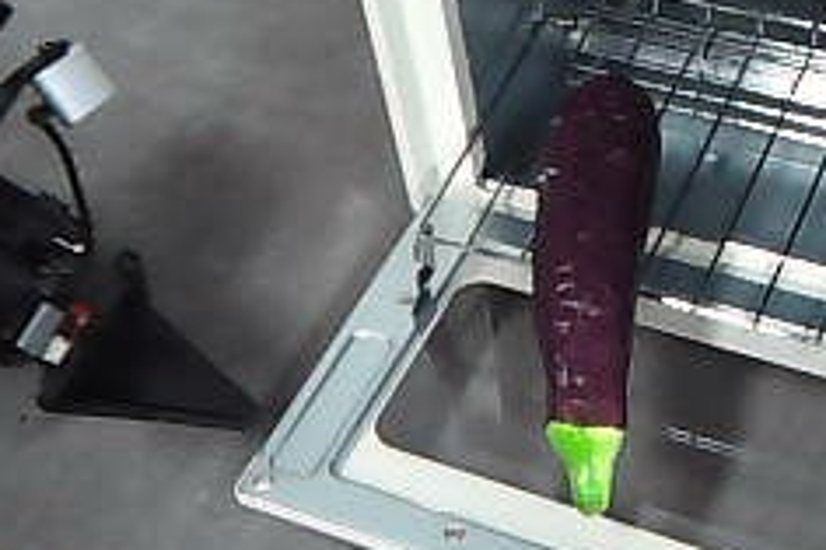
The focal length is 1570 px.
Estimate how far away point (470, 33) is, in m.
0.603
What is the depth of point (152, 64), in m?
0.781
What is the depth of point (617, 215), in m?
0.577
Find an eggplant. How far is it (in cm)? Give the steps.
Pixel: (593, 271)
Opposite edges: (534, 284), (635, 296)
Apparent size = sqrt((635 - 534)^2 + (296 - 284)^2) = 102 px
True size: about 3.6 cm
Depth = focal length * true size / apparent size = 1570 * 3.6 / 102 = 55.4 cm
